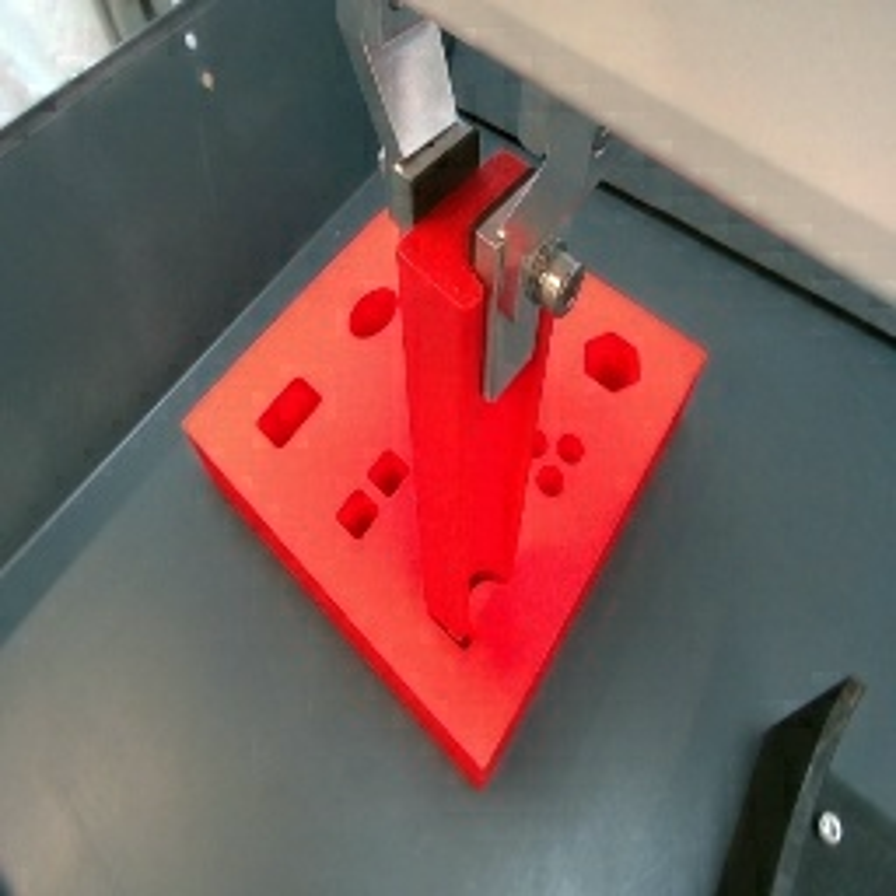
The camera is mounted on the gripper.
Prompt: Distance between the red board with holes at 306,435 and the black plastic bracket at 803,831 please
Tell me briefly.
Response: Estimated: 27.0 centimeters.

